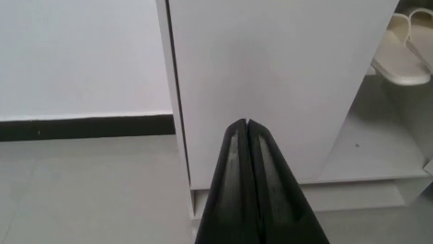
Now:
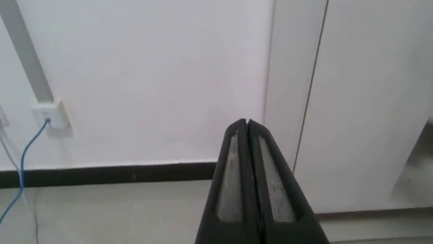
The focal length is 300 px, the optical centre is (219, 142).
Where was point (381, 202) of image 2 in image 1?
[313, 174]
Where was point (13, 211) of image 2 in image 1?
out of view
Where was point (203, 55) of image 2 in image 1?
out of view
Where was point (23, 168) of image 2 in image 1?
out of view
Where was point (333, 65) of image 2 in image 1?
out of view
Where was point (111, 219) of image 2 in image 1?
[5, 184]
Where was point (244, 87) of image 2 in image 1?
[145, 21]
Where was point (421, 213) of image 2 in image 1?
[374, 181]
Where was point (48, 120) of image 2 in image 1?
out of view
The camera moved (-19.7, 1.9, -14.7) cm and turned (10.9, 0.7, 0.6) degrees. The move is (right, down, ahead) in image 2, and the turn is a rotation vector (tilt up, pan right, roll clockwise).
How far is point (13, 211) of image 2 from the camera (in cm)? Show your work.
In image 1: out of view, so can't triangulate
Depth ~ 77.0 cm
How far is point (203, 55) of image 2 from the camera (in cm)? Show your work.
In image 1: out of view, so can't triangulate
Depth ~ 65.0 cm
